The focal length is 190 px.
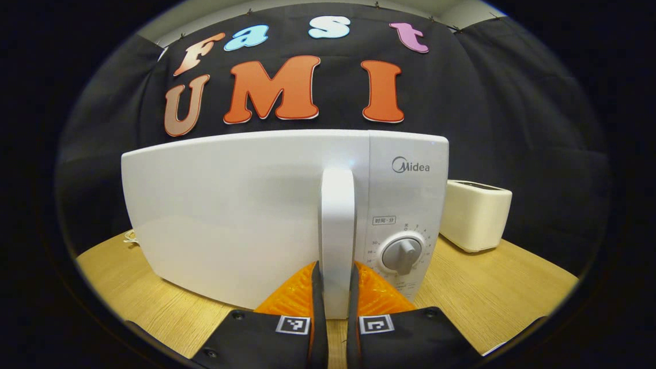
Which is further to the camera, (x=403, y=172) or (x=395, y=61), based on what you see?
(x=395, y=61)

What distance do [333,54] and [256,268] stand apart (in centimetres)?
78.1

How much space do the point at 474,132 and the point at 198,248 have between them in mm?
948

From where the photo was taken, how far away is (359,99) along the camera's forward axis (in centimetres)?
57.6

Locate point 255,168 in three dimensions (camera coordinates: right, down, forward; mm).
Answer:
(-56, -14, 135)

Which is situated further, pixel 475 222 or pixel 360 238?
pixel 475 222

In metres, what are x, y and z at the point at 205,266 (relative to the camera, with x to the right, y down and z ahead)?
(-0.139, 0.104, 0.156)

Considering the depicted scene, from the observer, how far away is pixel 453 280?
22.8 cm

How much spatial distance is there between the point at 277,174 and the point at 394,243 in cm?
11.7

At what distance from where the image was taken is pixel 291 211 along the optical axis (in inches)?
5.56

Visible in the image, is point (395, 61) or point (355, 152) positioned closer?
point (355, 152)

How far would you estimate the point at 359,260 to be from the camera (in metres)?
0.15

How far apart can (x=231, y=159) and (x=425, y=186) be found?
16.1 cm

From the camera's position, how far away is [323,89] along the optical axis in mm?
574

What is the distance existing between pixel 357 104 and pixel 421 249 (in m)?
0.58

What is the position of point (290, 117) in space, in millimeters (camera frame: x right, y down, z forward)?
(-129, -261, 592)

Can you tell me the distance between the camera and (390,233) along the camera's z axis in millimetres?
147

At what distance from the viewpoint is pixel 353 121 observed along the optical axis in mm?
588

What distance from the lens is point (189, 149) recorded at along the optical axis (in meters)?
0.13

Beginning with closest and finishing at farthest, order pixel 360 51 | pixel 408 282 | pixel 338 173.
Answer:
1. pixel 338 173
2. pixel 408 282
3. pixel 360 51

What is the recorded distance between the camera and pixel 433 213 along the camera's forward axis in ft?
0.47

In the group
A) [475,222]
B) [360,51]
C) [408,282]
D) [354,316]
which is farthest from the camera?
[360,51]

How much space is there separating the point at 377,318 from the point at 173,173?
208 millimetres
